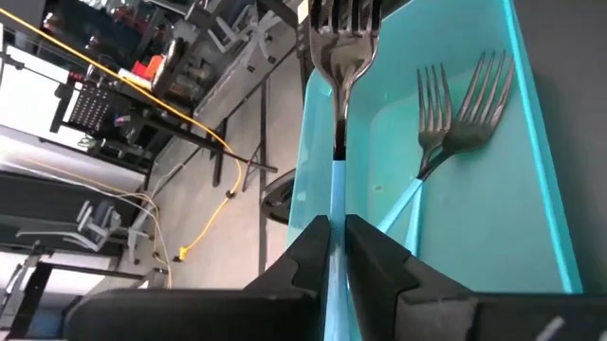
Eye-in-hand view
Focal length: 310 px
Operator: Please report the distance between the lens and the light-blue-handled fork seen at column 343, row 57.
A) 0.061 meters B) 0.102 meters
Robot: B) 0.102 meters
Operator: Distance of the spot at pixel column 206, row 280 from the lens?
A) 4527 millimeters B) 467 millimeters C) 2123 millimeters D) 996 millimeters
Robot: C) 2123 millimeters
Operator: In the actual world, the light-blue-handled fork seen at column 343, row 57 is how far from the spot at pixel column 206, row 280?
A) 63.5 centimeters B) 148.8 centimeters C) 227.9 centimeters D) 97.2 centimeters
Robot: C) 227.9 centimeters
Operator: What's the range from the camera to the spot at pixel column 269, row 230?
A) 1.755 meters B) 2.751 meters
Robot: A) 1.755 meters
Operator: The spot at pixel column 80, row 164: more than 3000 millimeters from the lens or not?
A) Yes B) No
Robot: A) Yes
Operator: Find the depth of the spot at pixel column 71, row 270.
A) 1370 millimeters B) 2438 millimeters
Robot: B) 2438 millimeters
